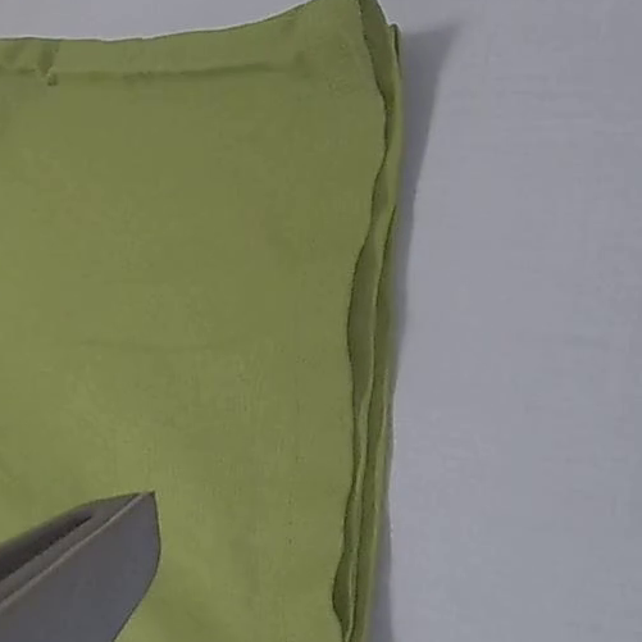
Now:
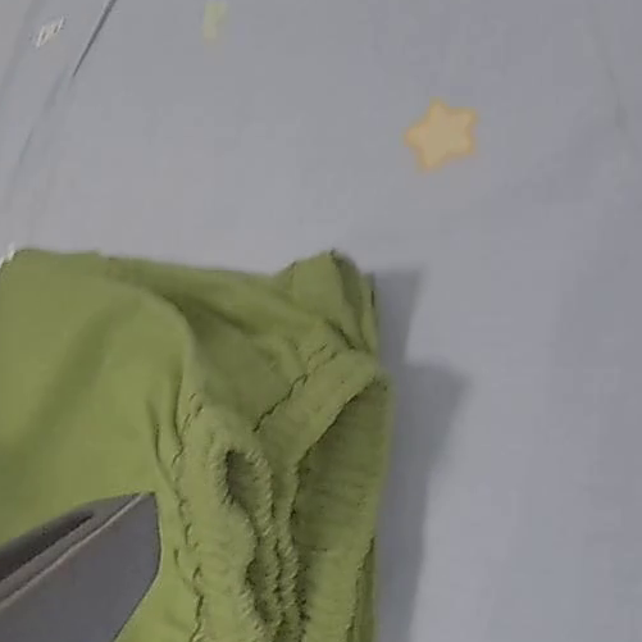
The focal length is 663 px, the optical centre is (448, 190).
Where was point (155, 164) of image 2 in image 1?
out of view
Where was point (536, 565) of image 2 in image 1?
[581, 340]
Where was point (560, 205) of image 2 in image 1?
out of view
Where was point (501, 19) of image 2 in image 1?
out of view
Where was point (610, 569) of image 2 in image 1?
out of view
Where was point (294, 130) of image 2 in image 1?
out of view
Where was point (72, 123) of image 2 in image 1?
out of view
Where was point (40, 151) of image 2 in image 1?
out of view
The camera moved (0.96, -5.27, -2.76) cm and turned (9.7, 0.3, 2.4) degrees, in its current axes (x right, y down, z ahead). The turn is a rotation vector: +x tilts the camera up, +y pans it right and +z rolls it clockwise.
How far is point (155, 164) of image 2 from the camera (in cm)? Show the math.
In image 1: out of view, so can't triangulate
Depth by eye ≈ 37.9 cm
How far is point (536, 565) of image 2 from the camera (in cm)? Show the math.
In image 1: (581, 340)
Lens distortion: too large to triangulate
Depth by eye ≈ 19.7 cm
